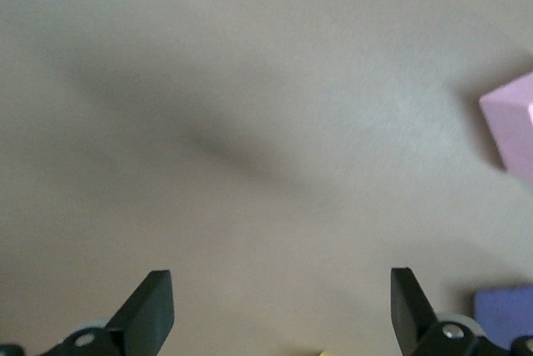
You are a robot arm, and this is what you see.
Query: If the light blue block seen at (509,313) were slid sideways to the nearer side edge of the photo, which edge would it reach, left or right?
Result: right
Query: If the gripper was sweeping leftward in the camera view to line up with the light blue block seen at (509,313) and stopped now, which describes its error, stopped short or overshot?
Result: overshot
